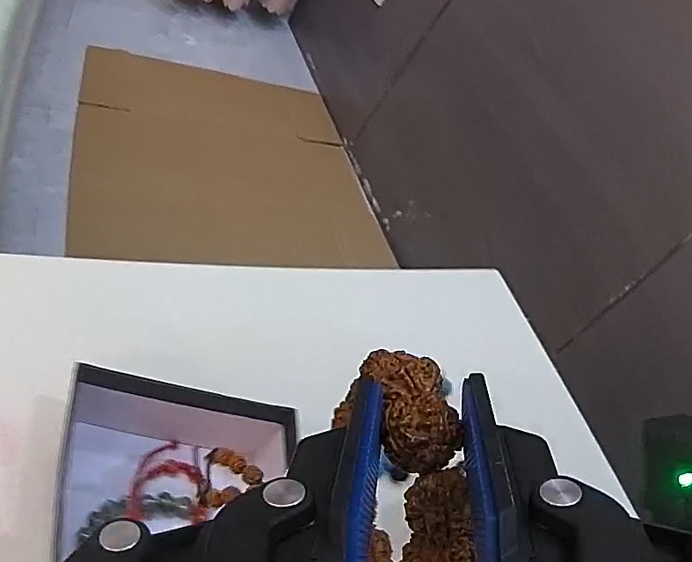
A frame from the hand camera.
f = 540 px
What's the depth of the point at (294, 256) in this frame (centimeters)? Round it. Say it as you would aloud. one hundred six centimetres
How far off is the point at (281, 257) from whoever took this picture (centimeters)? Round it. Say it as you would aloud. one hundred five centimetres
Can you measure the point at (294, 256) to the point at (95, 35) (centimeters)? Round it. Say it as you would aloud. eighty-one centimetres
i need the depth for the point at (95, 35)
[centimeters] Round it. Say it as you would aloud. one hundred nineteen centimetres
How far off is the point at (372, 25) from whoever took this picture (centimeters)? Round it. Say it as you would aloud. one hundred thirty-two centimetres
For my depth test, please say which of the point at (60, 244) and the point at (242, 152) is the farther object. the point at (242, 152)
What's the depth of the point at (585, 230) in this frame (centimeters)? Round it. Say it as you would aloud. eighty-two centimetres
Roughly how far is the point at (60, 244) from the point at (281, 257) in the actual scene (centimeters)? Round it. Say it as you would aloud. forty-two centimetres
